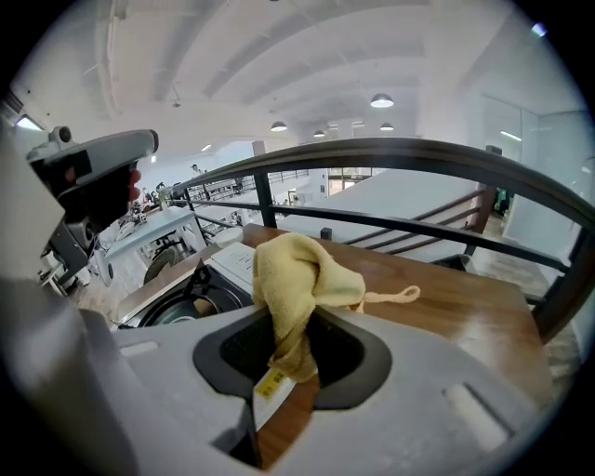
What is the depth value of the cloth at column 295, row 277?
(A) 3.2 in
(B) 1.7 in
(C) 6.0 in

(A)

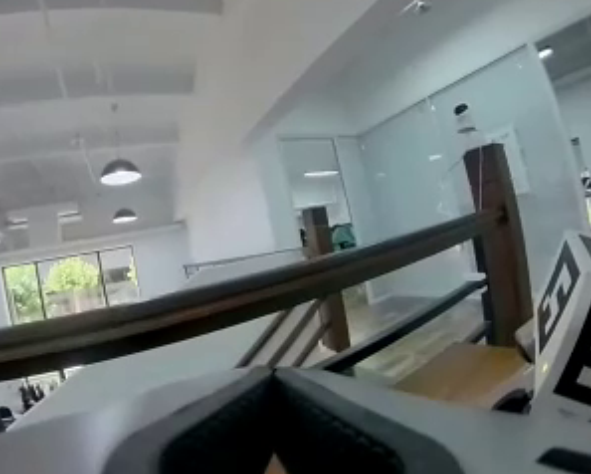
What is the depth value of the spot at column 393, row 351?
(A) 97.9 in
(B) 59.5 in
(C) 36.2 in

(A)

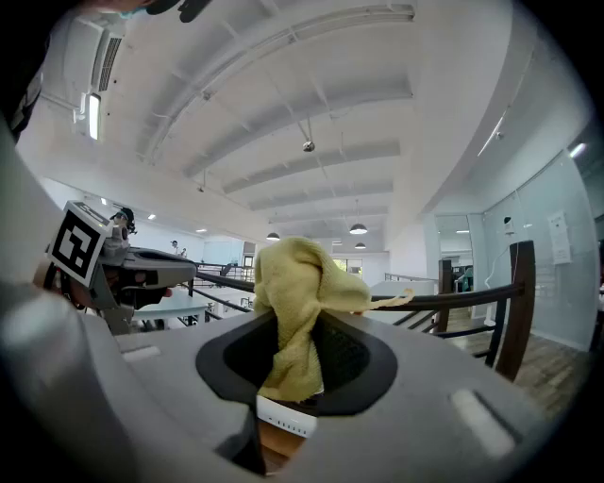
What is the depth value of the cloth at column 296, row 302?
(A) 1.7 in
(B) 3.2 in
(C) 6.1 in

(B)

